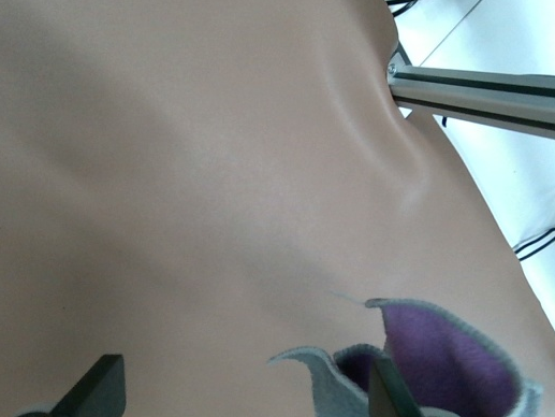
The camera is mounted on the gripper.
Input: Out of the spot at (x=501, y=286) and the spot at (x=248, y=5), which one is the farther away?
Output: spot at (x=501, y=286)
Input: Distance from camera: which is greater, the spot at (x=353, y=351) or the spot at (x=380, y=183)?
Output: spot at (x=380, y=183)
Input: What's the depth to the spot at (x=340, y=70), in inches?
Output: 19.9
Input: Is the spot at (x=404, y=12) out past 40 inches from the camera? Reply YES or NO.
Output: NO
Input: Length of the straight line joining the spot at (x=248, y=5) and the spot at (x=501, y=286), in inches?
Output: 27.6
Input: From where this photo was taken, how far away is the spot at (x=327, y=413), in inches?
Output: 7.5
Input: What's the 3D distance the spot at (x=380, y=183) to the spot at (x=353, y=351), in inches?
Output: 16.6
